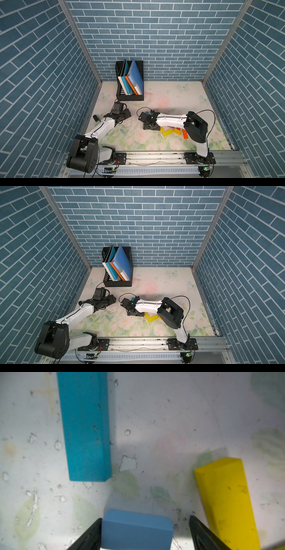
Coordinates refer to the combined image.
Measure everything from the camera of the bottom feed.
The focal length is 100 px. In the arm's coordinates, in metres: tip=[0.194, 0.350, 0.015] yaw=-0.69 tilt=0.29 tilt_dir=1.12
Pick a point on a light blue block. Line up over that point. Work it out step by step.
Light blue block: pixel (135, 531)
Spot straight below the gripper: (147, 520)
Gap right in the image ≈ -0.009 m
Gap up in the image ≈ 0.002 m
Image right, in the arm's axes = (cos(yaw), sin(yaw)) = (cos(-0.69), sin(-0.69)) = (0.771, -0.637)
Image up, in the arm's axes = (-sin(yaw), cos(yaw)) = (0.637, 0.771)
Move = gap right × image right + gap up × image up = -0.009 × (0.771, -0.637) + 0.002 × (0.637, 0.771) = (-0.006, 0.007) m
Goal = tip + move = (0.194, 0.350) + (-0.006, 0.007) = (0.188, 0.357) m
Length of the move = √((-0.006)² + 0.007²) = 0.009 m
Lined up already (within 0.02 m)? 0.009 < 0.02, so yes
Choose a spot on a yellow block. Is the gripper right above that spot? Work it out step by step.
Yellow block: pixel (226, 503)
Spot straight below the gripper: (147, 520)
Gap right in the image ≈ 0.059 m
Gap up in the image ≈ 0.026 m
Image right, in the arm's axes = (cos(yaw), sin(yaw)) = (cos(-0.69), sin(-0.69)) = (0.771, -0.637)
Image up, in the arm's axes = (-sin(yaw), cos(yaw)) = (0.637, 0.771)
Move = gap right × image right + gap up × image up = 0.059 × (0.771, -0.637) + 0.026 × (0.637, 0.771) = (0.062, -0.018) m
Goal = tip + move = (0.194, 0.350) + (0.062, -0.018) = (0.256, 0.332) m
Length of the move = √(0.062² + (-0.018)²) = 0.065 m
Lined up (within 0.02 m)? 0.065 ≥ 0.02, so no
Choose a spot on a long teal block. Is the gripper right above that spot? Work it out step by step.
Long teal block: pixel (86, 426)
Spot straight below the gripper: (147, 520)
Gap right in the image ≈ -0.042 m
Gap up in the image ≈ 0.078 m
Image right, in the arm's axes = (cos(yaw), sin(yaw)) = (cos(-0.69), sin(-0.69)) = (0.771, -0.637)
Image up, in the arm's axes = (-sin(yaw), cos(yaw)) = (0.637, 0.771)
Move = gap right × image right + gap up × image up = -0.042 × (0.771, -0.637) + 0.078 × (0.637, 0.771) = (0.017, 0.087) m
Goal = tip + move = (0.194, 0.350) + (0.017, 0.087) = (0.211, 0.437) m
Length of the move = √(0.017² + 0.087²) = 0.089 m
Lined up (within 0.02 m)? 0.089 ≥ 0.02, so no
